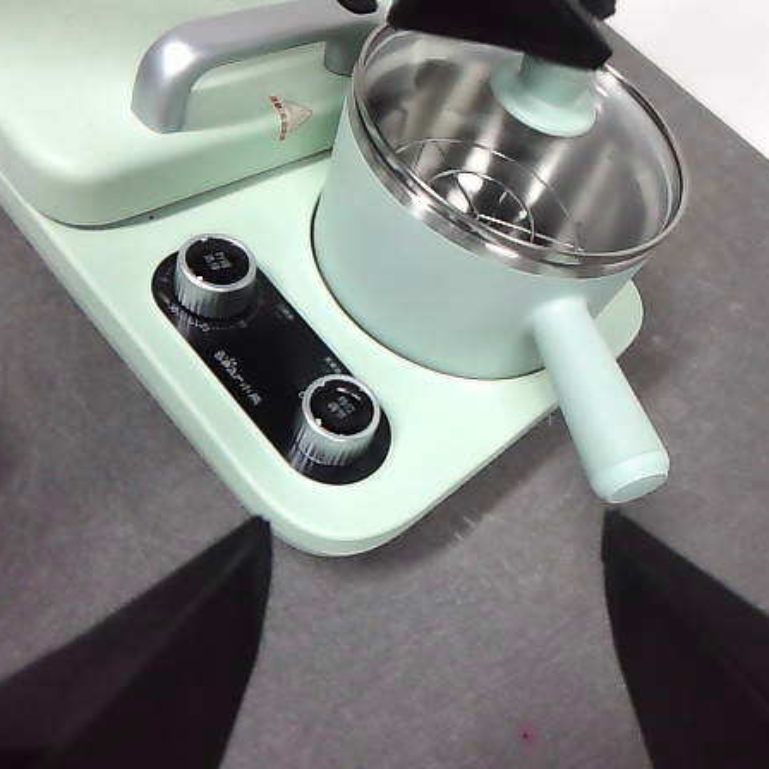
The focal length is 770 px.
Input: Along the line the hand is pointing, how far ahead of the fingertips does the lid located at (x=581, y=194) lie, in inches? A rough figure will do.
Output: 12 inches
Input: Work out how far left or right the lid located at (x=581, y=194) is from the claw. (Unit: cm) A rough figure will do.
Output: 8 centimetres right
